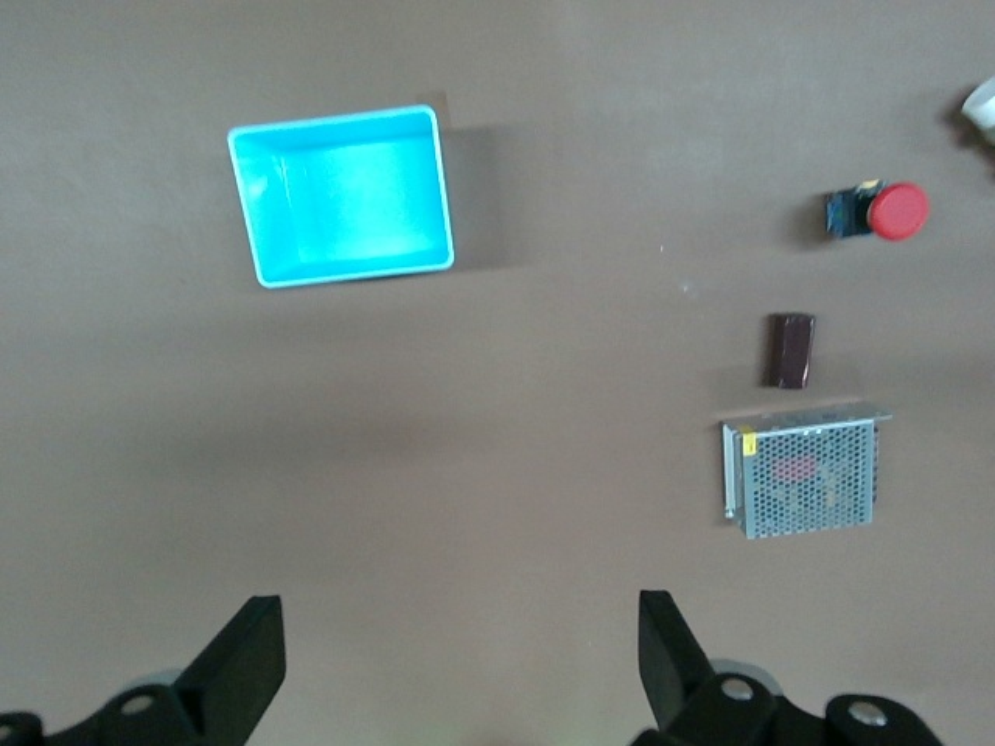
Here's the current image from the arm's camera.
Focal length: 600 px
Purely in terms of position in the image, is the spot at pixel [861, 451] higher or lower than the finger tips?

higher

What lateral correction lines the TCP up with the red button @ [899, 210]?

right 0.282 m

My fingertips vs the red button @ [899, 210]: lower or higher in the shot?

lower

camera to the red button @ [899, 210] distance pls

roughly 0.409 m

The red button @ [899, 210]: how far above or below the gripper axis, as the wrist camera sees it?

up 0.156 m

